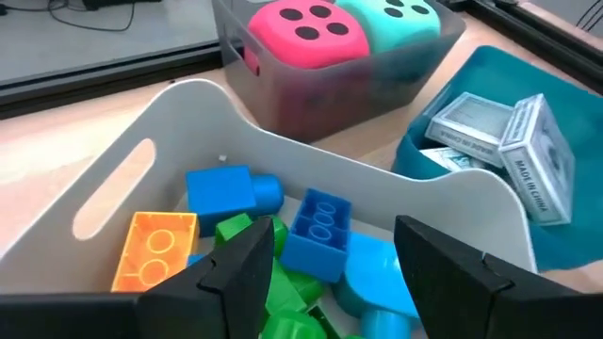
From where this photo was taken, how far away is point [393, 325]? (in cm)
15.7 cm
Check the photo: how much farther is point [461, 72] than point [204, 190]? (in cm)
7.1 cm
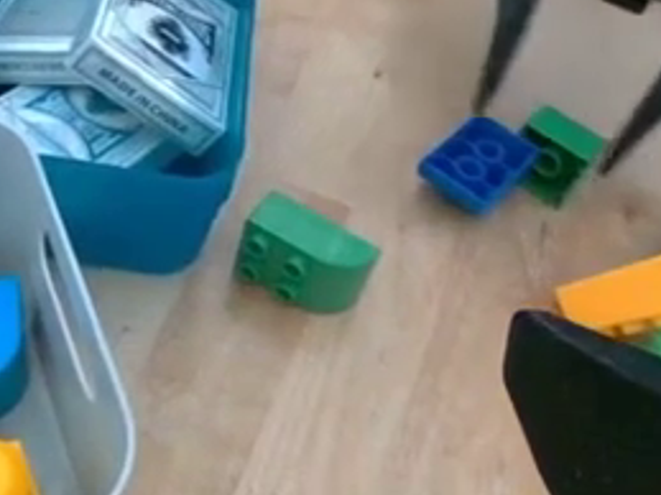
From where this photo was taken, how far away is point [644, 271]? (in cm)
33.2 cm
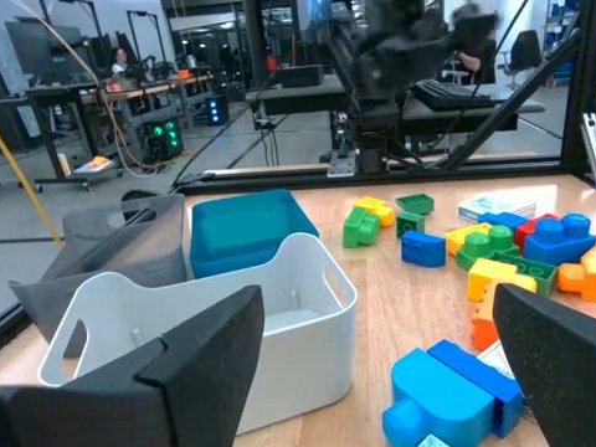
From where this photo was taken, how far away is point [159, 154]? (in cm)
371.3 cm
